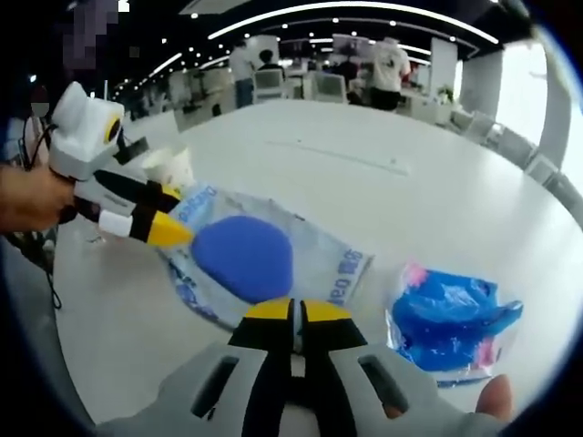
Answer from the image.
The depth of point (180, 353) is 0.103 m.
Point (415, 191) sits 0.249 m from the camera.
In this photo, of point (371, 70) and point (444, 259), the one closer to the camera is point (444, 259).
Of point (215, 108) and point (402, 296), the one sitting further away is point (215, 108).
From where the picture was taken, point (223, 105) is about 4.051 m away.
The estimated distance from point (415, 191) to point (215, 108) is 5.259 m.
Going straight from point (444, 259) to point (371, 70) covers 2.577 m.
